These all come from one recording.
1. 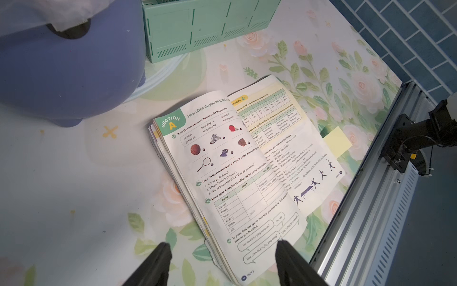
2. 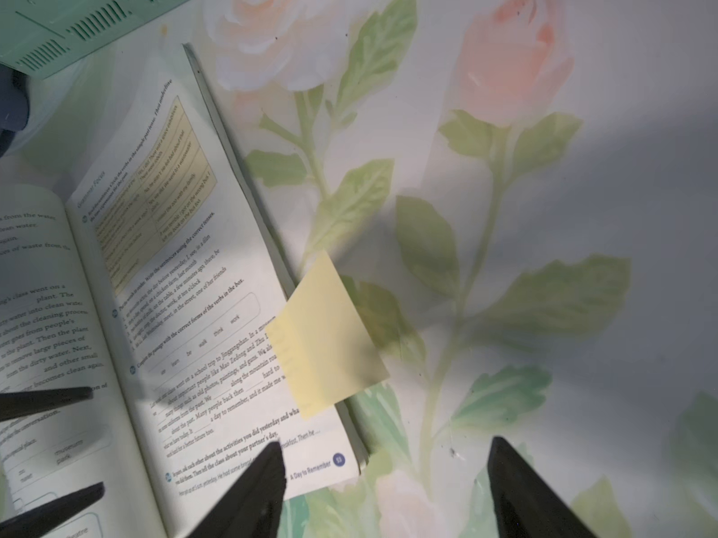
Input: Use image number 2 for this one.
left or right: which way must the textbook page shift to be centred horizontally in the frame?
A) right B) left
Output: A
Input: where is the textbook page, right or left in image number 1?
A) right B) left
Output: A
